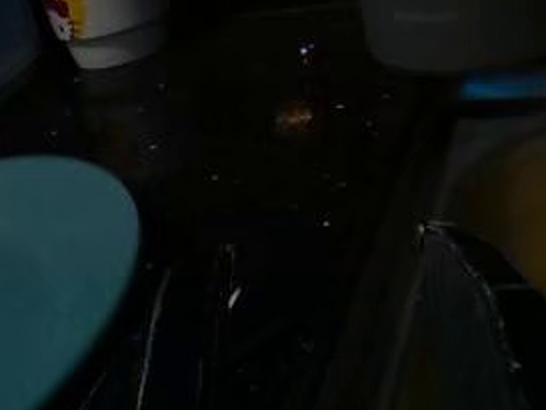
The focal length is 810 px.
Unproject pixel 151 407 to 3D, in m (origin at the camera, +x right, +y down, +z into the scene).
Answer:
(-0.011, 0.018, 0.076)

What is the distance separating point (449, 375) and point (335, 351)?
153mm

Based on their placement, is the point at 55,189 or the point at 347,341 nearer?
the point at 347,341

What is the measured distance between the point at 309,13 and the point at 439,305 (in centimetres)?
43.6

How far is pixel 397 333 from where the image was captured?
0.281 metres

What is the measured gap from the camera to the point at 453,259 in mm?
100

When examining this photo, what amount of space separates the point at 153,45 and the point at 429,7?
8.22 inches

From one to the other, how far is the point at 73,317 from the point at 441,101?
0.221 m

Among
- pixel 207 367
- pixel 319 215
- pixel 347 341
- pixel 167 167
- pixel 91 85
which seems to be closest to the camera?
pixel 207 367

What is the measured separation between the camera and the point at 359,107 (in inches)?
15.11

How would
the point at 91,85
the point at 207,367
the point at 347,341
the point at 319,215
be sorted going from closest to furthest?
the point at 207,367 → the point at 347,341 → the point at 319,215 → the point at 91,85

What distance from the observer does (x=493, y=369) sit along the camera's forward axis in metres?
0.082

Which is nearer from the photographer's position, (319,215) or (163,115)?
(319,215)

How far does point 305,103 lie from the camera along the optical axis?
0.402 metres

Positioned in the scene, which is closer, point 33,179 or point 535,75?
point 33,179

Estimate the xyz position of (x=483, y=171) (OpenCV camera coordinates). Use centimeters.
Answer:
(9.9, -1.7, 37.8)

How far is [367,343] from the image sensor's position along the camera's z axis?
26.3 centimetres

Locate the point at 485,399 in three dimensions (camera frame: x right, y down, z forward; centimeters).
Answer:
(2.1, 1.9, 8.3)

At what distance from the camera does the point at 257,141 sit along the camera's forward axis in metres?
0.376

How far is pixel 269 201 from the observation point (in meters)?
0.323

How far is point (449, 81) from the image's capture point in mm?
401

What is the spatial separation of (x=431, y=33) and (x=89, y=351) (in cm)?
23.1

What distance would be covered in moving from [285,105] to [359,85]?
3.9 cm
